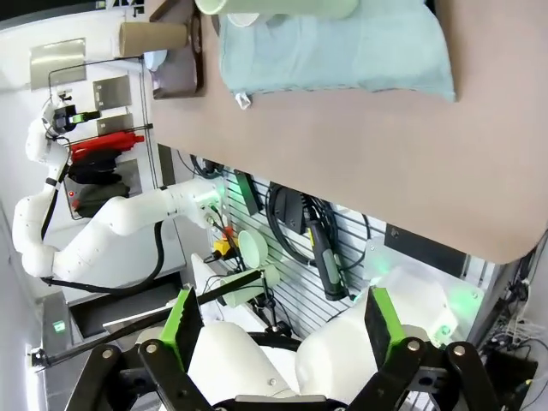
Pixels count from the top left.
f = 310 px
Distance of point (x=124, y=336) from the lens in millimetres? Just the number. 597
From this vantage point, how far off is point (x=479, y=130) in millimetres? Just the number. 228
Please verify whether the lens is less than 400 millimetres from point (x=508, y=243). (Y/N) Y
